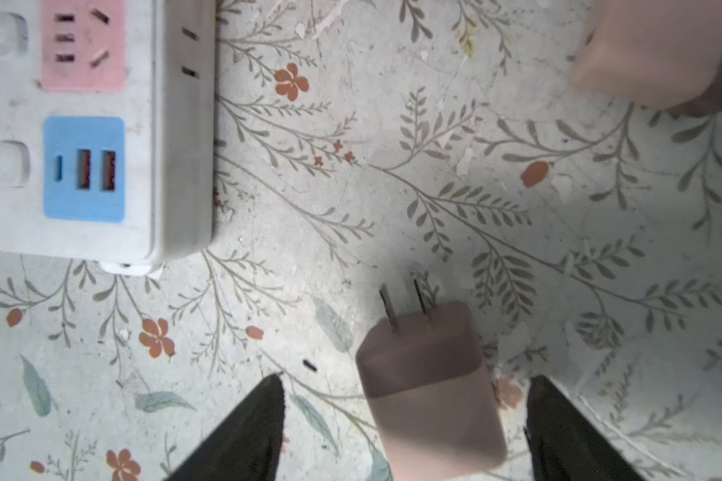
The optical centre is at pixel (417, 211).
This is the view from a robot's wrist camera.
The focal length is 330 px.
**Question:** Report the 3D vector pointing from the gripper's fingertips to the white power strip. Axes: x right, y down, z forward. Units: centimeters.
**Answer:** -8.4, -7.9, 2.5

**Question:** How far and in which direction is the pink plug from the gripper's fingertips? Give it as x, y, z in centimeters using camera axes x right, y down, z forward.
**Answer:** 0.7, 0.7, 1.3

